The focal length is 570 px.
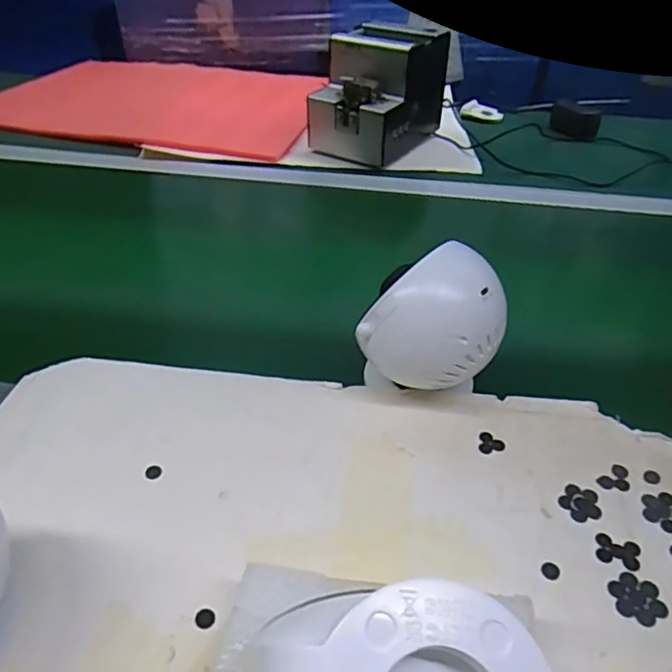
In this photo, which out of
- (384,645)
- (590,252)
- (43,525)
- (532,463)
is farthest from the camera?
(590,252)

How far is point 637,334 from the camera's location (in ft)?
4.208

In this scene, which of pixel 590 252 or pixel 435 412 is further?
pixel 590 252

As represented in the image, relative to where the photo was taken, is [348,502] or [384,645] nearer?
[384,645]

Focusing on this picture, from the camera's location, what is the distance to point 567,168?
2.580ft

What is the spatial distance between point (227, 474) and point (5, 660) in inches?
5.97

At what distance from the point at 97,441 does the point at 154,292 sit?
887 millimetres

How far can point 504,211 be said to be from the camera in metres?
1.325

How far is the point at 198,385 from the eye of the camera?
432mm

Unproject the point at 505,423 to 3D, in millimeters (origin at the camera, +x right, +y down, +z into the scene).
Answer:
(124, 64, 414)

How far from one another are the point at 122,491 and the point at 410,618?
0.246 metres

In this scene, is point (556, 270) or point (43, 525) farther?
point (556, 270)

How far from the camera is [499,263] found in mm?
1394

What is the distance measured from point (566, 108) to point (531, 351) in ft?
2.218

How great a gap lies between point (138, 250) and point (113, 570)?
94.4 cm

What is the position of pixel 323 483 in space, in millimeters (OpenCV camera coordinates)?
(-8, 99, 378)

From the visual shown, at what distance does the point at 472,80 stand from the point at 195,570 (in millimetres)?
1049

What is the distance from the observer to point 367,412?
0.421 meters

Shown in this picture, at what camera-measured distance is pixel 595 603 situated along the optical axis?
12.56 inches

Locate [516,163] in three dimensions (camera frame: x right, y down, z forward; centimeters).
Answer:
(25.3, -24.1, 79.1)

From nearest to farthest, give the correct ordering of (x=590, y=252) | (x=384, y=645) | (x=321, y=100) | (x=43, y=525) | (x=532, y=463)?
1. (x=384, y=645)
2. (x=43, y=525)
3. (x=532, y=463)
4. (x=321, y=100)
5. (x=590, y=252)

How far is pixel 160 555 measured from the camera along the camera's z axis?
335 mm

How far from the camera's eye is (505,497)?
1.218 ft
